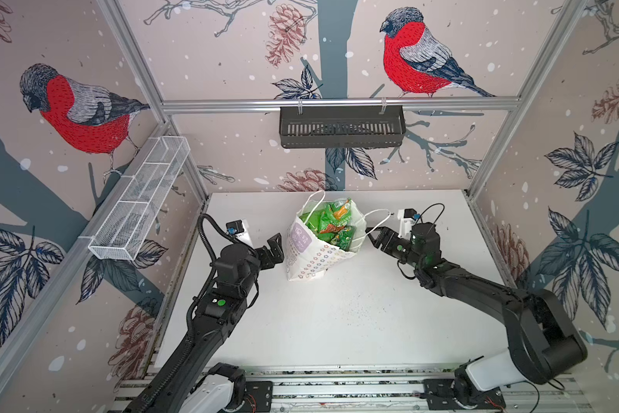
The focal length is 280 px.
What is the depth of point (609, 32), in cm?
65.1
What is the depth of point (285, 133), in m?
0.942
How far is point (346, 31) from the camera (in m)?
0.815
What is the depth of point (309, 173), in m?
1.197
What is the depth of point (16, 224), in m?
0.526
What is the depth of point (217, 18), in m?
0.778
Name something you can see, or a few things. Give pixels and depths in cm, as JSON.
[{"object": "white patterned paper bag", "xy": [321, 233], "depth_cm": 87.5}, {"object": "green orange snack packet", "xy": [338, 214], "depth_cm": 88.3}, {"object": "aluminium mounting rail", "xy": [129, 393], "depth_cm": 77.1}, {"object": "black hanging wire basket", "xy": [319, 127], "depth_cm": 107.6}, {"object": "aluminium frame crossbar", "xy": [171, 105], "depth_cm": 93.5}]
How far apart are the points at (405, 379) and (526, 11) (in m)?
1.059
